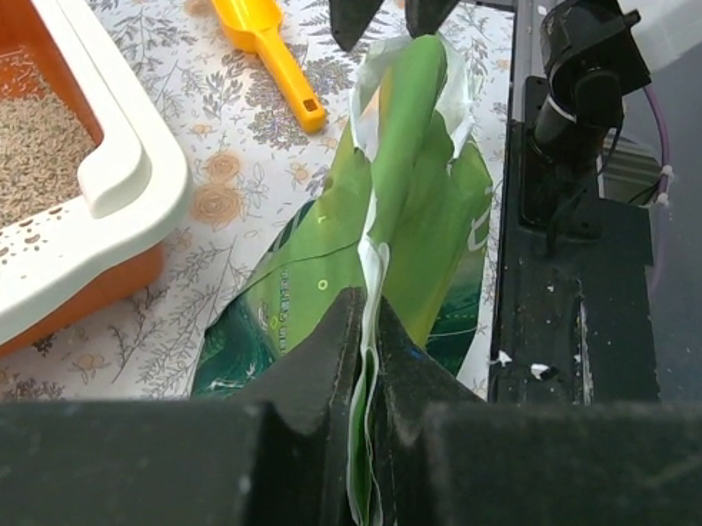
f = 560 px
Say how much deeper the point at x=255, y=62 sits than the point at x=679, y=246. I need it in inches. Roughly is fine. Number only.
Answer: 4
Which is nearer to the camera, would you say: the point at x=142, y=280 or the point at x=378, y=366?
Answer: point at x=378, y=366
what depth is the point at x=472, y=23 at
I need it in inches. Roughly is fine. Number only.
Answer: 25
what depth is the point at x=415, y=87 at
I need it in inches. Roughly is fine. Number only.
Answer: 6
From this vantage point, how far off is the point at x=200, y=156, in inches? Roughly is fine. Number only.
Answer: 19
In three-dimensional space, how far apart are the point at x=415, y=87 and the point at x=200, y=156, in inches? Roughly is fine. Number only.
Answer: 15
